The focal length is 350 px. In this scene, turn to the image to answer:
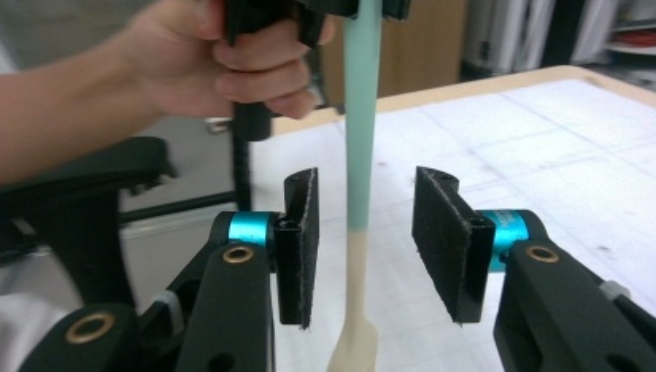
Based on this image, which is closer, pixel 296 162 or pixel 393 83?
pixel 296 162

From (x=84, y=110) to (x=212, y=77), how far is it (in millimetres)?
105

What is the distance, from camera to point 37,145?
0.268m

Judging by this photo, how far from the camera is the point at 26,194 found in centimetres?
33.7

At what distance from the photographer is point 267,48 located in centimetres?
19.1

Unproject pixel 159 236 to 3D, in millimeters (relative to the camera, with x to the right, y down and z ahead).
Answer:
(-662, 197, 1361)

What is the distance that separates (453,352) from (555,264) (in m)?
0.170

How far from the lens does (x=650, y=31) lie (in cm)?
221.9

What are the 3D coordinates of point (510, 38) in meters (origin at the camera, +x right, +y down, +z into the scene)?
(1.003, -0.807, 1.866)

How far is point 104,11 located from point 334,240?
7.654 feet

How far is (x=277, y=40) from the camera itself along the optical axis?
0.191 meters

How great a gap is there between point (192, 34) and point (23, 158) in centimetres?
19.6

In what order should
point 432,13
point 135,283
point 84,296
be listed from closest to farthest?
point 84,296, point 135,283, point 432,13

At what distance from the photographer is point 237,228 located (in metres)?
0.080

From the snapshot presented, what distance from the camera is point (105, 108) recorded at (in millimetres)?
251

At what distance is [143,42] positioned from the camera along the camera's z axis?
20.4 cm

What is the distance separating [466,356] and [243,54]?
0.711ft

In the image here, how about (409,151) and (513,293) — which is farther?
(409,151)

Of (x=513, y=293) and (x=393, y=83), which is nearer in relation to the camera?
(x=513, y=293)

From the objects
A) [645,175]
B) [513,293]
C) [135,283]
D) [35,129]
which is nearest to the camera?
[513,293]

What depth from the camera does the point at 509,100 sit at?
0.485 m

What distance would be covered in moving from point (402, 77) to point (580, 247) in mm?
1773

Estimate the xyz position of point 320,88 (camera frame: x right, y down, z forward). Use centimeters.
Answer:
(-4.9, -61.2, 215.8)
